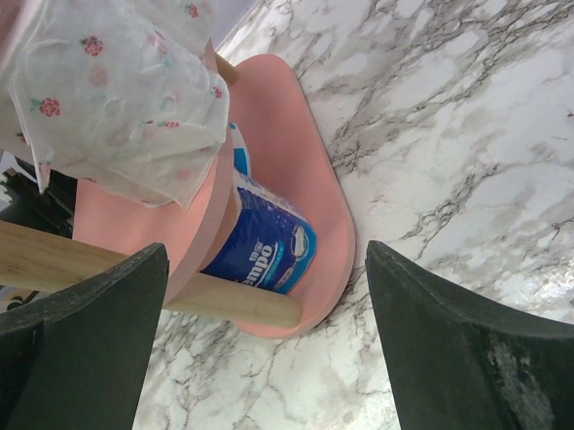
The horizontal offset in the image from the tool tip to the wooden post located at [9, 254] is 4.9 inches to the left.
Depth-wise, along the approach, the marble lies in front of the fingers by 10.3 inches.
With respect to the fingers, the marble is located on the right.
